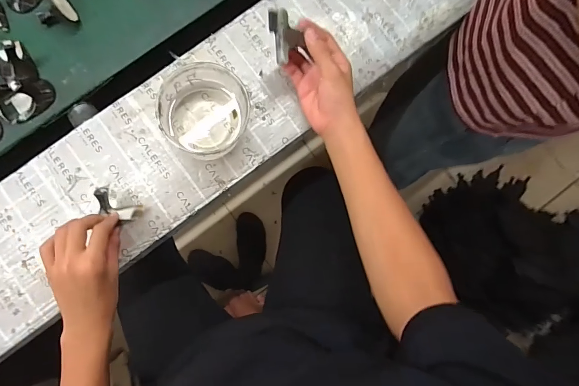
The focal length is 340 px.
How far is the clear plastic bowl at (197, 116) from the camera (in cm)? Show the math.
Edge pixels: (203, 61), (203, 160)
Physical size ≈ 13.5 cm
Size in the image = 160 - 61 = 99 px
Depth = focal length × physical size / size in the image = 340 × 13.5 / 99 = 46.4 cm
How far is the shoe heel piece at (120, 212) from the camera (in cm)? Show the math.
Edge pixels: (94, 191), (141, 215)
Physical size ≈ 6.9 cm
Size in the image = √((141 - 94)² + (215 - 191)²) = 53 px
Depth = focal length × physical size / size in the image = 340 × 6.9 / 53 = 44.3 cm
